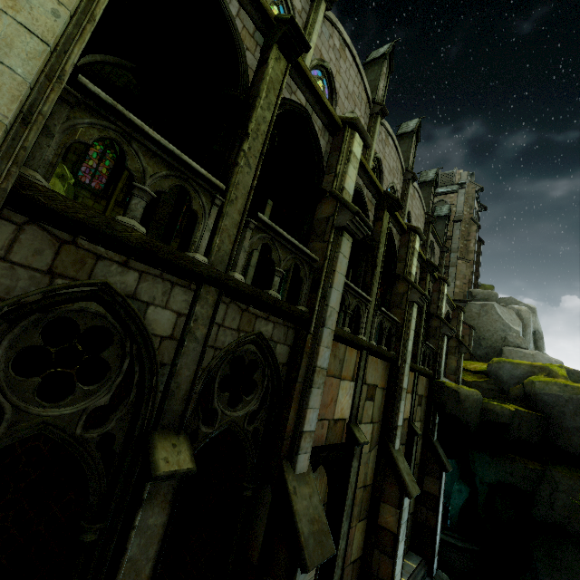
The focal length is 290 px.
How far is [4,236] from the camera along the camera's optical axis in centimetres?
286

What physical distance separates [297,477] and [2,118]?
669 cm

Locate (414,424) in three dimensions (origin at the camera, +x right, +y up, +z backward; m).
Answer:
(5.63, -6.08, -13.11)

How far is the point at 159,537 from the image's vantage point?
384 centimetres

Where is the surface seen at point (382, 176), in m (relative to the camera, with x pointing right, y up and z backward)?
(5.68, 6.96, -17.73)

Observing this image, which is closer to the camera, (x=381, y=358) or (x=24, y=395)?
(x=24, y=395)

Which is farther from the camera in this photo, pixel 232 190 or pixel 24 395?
pixel 232 190

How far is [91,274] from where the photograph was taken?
11.3 ft

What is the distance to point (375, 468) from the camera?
33.1 ft

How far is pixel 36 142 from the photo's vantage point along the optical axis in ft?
9.75

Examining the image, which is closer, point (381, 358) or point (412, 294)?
point (381, 358)

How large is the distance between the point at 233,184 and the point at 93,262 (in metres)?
2.50

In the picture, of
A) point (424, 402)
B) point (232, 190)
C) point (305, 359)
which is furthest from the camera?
point (424, 402)

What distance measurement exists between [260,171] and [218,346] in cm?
608

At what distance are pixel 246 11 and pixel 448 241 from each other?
3274cm

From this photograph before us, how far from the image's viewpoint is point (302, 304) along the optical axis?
21.6ft

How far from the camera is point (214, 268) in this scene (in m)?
4.56

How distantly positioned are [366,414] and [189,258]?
8.00 m

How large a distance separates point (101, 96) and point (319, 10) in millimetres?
12375

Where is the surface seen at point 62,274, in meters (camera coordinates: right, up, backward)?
(-2.54, 0.18, -3.23)

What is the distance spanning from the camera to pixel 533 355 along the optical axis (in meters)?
23.6

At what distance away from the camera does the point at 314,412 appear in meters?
6.25

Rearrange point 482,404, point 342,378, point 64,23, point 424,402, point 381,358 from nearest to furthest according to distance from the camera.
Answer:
point 64,23, point 342,378, point 381,358, point 424,402, point 482,404
